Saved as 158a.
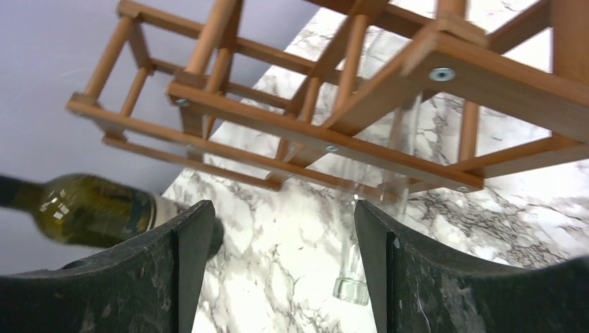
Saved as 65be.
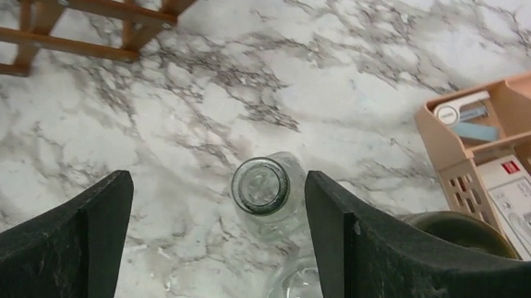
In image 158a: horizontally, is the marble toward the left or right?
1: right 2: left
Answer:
1: right
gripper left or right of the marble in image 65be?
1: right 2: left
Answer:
2: left
